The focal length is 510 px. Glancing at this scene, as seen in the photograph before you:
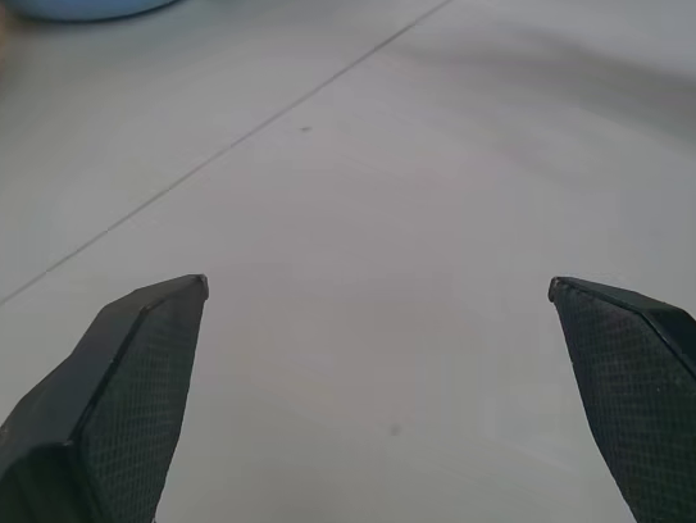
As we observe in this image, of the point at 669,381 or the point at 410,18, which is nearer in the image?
the point at 669,381

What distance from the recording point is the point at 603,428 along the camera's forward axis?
3.39 inches

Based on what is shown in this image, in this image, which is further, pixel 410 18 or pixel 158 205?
pixel 410 18

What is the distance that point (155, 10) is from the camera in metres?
0.363

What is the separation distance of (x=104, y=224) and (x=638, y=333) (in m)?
0.224

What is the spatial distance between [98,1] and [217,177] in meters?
0.172

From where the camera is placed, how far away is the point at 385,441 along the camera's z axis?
0.151 meters

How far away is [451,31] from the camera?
1.189 ft

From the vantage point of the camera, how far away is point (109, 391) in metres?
0.061

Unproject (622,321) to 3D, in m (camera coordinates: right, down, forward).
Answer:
(0.043, 0.009, 0.081)

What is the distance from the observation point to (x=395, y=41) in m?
0.352

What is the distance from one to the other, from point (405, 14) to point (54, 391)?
1.269ft

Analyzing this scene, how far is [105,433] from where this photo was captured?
60 mm

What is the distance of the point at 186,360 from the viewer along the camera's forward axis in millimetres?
90

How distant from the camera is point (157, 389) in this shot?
0.075m

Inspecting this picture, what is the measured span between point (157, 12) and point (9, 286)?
0.246m

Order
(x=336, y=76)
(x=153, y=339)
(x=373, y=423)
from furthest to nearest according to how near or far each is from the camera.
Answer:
(x=336, y=76), (x=373, y=423), (x=153, y=339)

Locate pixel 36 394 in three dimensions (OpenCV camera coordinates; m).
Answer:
(-0.038, 0.016, 0.060)

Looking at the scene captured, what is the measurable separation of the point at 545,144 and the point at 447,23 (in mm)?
149

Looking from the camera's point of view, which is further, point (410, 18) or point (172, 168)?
point (410, 18)

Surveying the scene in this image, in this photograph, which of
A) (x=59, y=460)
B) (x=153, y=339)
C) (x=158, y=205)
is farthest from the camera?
(x=158, y=205)

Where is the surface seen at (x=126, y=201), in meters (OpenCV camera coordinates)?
(-0.108, -0.029, 0.243)

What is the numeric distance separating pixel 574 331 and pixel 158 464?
0.076 metres
